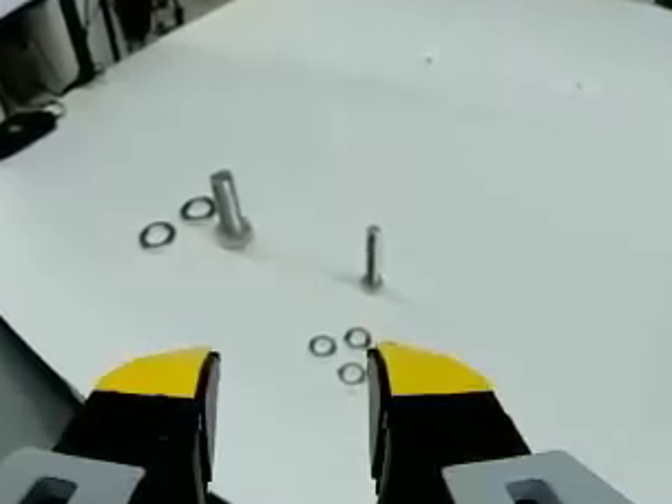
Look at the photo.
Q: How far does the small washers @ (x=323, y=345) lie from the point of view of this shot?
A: 32.5 cm
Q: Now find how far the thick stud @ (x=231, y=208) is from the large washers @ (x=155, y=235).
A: 8.9 cm
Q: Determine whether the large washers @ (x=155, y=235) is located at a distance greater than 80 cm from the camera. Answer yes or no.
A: No
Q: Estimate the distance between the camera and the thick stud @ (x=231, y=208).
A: 37.1 cm
